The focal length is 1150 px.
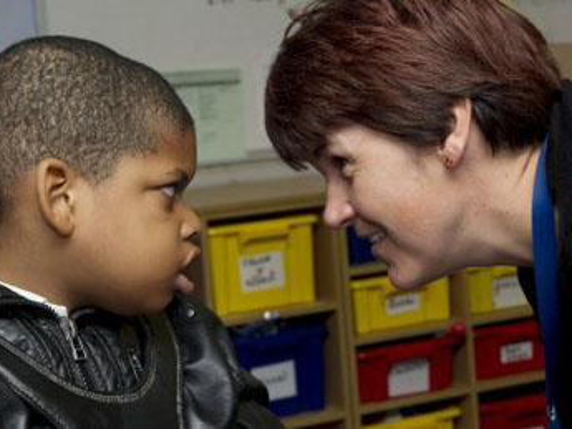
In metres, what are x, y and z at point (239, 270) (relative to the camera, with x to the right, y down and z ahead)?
(-0.11, 0.13, 2.74)

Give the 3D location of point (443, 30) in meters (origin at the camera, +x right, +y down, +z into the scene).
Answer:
(0.15, -0.18, 1.10)

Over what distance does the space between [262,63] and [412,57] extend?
198 centimetres

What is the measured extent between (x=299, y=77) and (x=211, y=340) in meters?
0.43

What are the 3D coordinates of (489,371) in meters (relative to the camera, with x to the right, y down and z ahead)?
(0.55, 0.42, 3.07)

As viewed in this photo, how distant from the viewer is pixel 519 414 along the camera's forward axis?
3.09 m

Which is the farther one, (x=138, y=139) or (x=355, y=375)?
(x=355, y=375)

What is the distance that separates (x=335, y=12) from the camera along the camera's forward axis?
1148 millimetres

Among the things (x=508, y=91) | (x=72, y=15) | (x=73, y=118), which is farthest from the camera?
(x=72, y=15)

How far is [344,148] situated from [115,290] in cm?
35

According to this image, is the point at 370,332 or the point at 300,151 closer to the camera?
the point at 300,151

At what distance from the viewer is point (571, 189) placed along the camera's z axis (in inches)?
38.1

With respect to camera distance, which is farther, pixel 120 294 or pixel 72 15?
pixel 72 15

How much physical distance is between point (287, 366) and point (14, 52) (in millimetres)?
1641

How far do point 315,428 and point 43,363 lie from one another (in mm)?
1726

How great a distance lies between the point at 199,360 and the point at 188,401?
6cm

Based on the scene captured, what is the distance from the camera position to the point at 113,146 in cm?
131

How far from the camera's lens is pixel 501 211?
1125 mm

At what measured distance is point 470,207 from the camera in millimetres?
1132

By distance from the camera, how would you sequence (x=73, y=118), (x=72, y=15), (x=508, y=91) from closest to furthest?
1. (x=508, y=91)
2. (x=73, y=118)
3. (x=72, y=15)

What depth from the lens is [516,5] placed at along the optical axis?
130 inches

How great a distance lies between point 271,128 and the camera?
1.19 meters

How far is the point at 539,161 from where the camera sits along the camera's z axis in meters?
1.09
